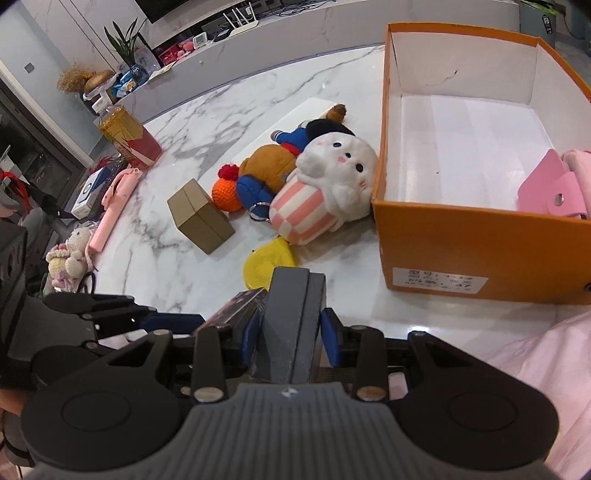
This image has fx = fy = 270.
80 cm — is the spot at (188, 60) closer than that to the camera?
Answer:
no
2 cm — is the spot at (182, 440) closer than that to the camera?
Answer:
no
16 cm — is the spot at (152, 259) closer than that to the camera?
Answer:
no
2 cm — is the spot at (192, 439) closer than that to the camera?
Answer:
no
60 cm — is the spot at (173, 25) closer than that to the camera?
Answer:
no
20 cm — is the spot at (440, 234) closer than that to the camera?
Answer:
yes
